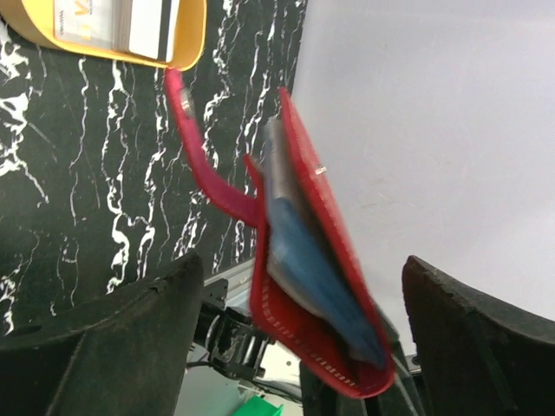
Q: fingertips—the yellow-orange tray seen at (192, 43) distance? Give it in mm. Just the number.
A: 346
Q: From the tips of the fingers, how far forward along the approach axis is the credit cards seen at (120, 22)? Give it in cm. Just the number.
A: 27.2
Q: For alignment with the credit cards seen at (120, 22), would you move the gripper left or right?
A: left
